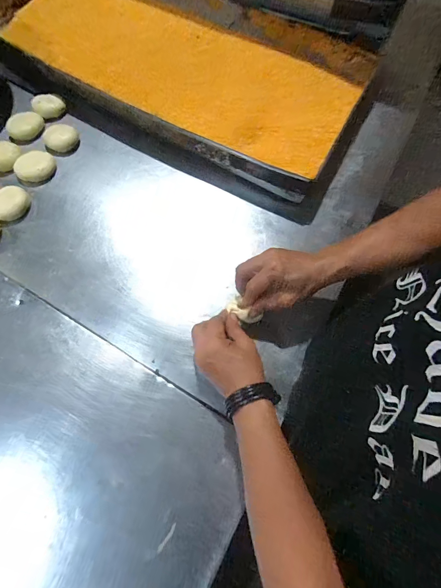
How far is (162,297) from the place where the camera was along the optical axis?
1.578 ft

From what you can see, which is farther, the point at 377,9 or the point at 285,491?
the point at 377,9

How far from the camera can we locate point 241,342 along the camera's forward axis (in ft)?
1.296

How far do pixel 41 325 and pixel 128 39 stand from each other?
0.601 metres

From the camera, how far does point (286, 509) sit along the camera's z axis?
12.08 inches

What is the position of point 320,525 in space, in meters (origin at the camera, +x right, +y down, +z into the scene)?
(0.087, 0.202, 0.305)

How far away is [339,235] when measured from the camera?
1.761 feet

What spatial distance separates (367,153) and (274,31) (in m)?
0.343

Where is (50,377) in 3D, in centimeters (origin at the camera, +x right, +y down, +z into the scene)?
(-23.3, 11.2, 43.4)

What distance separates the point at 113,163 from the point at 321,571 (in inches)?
23.38

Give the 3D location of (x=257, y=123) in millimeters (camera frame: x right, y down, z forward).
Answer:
(70, -327, 577)

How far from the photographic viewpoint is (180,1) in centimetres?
65.5

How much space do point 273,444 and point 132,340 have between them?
235 millimetres

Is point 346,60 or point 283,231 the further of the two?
point 346,60

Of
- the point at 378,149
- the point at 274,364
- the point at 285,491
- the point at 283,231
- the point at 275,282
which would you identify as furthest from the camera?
the point at 378,149

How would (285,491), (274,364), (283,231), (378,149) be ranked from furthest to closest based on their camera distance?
(378,149) > (283,231) > (274,364) > (285,491)

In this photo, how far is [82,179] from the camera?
53.0 cm

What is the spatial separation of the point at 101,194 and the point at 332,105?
1.582 feet

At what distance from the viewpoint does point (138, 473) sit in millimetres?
413

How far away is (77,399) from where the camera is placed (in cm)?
42.8

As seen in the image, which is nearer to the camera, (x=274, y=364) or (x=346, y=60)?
(x=274, y=364)

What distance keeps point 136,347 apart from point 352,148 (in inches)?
21.09

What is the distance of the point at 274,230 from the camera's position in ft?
1.740
